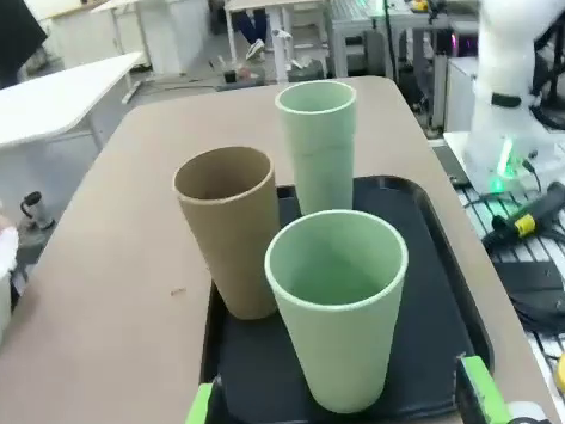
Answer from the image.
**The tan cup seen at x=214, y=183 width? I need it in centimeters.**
Around 7.1 cm across.

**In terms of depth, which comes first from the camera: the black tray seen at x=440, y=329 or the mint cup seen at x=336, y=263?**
The mint cup is nearer.

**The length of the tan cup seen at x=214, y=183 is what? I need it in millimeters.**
Looks like 169 mm.

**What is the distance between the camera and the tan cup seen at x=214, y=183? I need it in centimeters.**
It's about 38.1 cm away.

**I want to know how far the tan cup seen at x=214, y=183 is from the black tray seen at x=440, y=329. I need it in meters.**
The distance is about 0.254 m.

